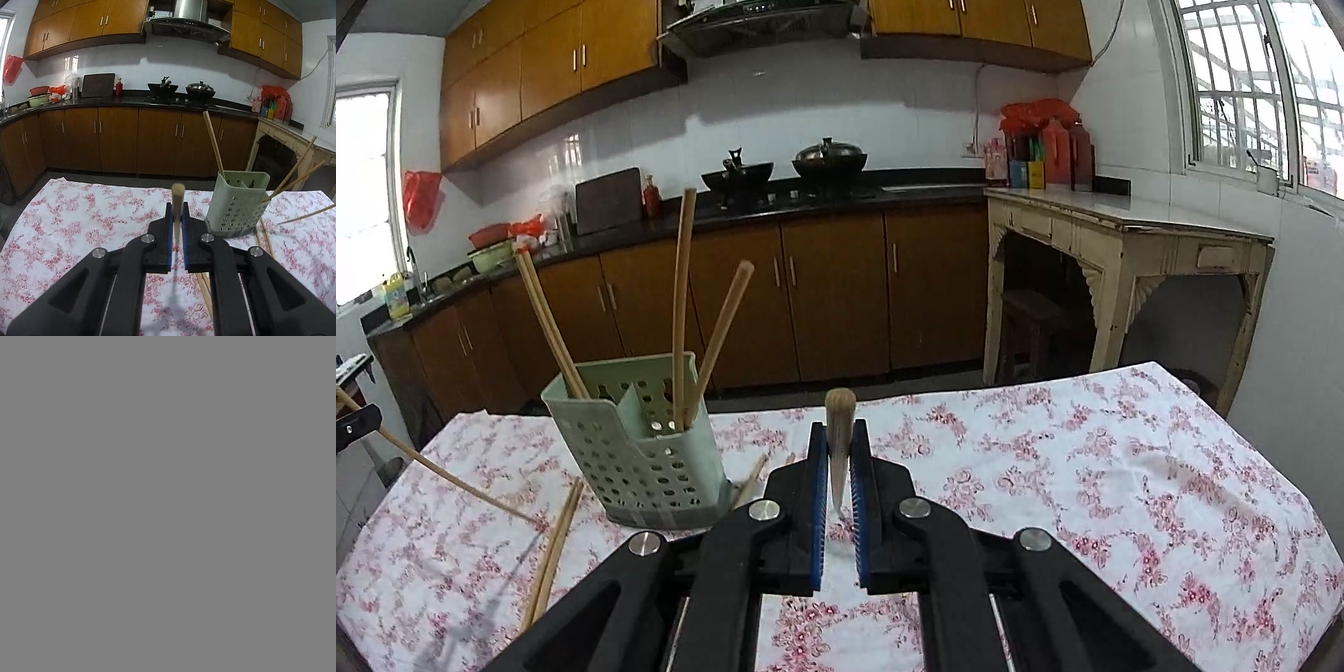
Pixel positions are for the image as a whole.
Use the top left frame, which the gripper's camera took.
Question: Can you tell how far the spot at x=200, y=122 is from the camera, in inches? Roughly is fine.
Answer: Around 55in

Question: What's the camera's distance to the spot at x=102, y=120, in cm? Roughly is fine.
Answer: Around 132cm

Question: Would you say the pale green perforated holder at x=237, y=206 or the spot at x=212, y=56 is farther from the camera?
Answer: The spot at x=212, y=56

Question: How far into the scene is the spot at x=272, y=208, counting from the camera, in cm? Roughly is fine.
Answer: Around 42cm

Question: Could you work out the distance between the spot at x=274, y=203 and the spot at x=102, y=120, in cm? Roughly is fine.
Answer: Around 141cm

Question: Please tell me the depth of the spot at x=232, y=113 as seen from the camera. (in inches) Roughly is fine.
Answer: Around 55in

